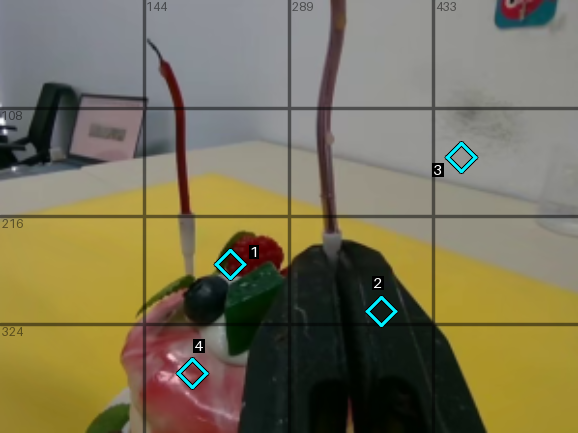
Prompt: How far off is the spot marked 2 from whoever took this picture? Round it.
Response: 3 inches

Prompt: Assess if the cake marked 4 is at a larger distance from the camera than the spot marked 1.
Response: No

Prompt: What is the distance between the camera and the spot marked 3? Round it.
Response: 26 inches

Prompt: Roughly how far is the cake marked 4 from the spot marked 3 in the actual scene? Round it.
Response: 25 inches

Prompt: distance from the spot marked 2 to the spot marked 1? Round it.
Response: 3 inches

